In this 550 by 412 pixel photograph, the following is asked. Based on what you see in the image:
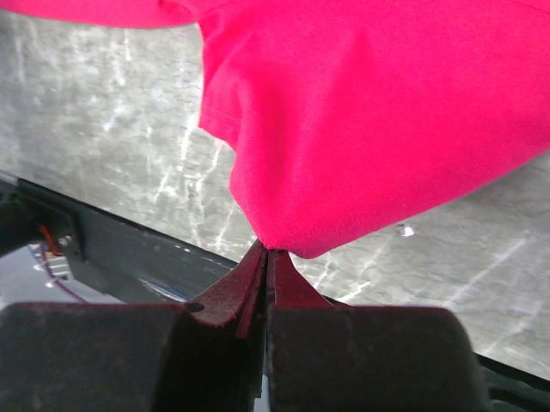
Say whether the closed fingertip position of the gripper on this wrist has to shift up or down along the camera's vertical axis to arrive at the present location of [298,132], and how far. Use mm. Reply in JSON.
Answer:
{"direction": "up", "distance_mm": 58}

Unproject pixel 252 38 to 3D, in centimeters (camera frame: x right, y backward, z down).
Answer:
(-1.6, -18.7, -9.3)

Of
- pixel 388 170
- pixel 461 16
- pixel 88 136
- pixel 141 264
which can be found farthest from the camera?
pixel 141 264

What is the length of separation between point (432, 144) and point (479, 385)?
0.150 m

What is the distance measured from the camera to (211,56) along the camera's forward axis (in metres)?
0.201

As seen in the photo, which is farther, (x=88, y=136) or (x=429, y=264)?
(x=88, y=136)

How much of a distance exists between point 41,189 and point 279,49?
36.2 centimetres

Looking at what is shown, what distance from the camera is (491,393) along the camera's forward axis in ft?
0.700

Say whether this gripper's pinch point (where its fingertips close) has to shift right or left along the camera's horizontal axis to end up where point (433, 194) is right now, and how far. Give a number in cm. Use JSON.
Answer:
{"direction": "right", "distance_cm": 8.1}

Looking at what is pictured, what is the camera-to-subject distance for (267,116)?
186mm

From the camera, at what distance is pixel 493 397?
0.212 meters

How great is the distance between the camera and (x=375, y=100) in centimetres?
16.7

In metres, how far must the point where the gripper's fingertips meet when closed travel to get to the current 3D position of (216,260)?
0.157

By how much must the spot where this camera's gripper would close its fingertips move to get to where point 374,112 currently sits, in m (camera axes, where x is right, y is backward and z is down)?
(0.052, -0.019, -0.065)

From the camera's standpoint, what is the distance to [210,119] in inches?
8.61

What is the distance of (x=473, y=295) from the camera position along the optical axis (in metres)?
0.195

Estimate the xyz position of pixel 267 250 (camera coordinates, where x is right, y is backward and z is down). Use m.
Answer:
(-0.005, -0.127, 0.017)

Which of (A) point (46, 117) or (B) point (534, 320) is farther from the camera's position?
(A) point (46, 117)

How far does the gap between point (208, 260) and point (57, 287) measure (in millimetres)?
330

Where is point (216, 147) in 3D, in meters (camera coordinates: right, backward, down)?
(-0.046, -0.241, -0.041)

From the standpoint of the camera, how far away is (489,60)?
0.469 ft

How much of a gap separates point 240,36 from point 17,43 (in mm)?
246

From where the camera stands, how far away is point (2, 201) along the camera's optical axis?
41.0 cm

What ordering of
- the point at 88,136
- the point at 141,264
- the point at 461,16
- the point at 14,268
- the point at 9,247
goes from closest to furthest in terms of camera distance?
the point at 461,16 < the point at 88,136 < the point at 141,264 < the point at 9,247 < the point at 14,268

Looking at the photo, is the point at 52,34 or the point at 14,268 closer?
the point at 52,34

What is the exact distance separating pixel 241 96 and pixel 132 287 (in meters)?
0.283

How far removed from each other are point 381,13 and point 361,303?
179 mm
